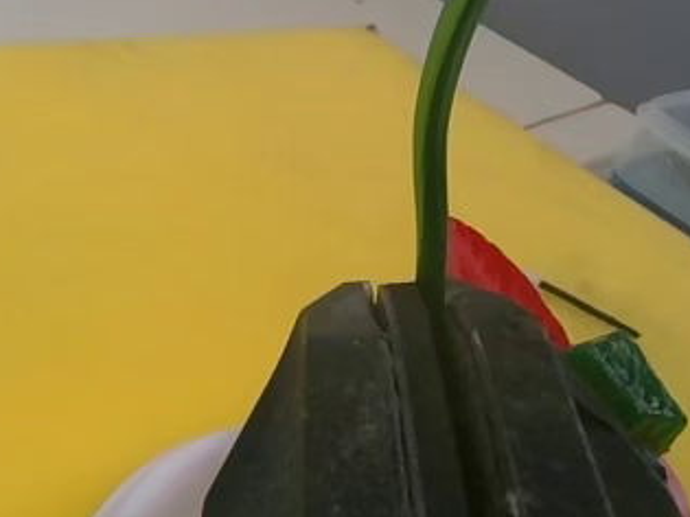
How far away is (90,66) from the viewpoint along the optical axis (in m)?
0.355

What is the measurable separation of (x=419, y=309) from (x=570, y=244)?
0.322 metres

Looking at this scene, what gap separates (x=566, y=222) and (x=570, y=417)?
1.166ft

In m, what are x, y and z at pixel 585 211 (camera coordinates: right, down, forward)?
(0.120, -0.023, 0.430)

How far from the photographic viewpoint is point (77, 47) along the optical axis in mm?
366

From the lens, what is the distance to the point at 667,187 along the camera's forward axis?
469 mm

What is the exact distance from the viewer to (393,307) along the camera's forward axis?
3.19 inches

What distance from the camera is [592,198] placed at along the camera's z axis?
1.464 ft

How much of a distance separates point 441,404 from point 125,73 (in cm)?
32.1

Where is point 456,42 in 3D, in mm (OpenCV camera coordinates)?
(10, -20, 80)

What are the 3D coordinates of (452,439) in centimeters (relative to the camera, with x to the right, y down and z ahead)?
(0.8, 1.4, 6.6)

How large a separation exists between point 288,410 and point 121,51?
0.342 metres

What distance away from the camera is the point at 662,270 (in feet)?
1.332

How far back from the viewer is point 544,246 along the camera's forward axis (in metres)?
0.378

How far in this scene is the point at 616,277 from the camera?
38.0 cm

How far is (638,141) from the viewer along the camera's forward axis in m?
0.481
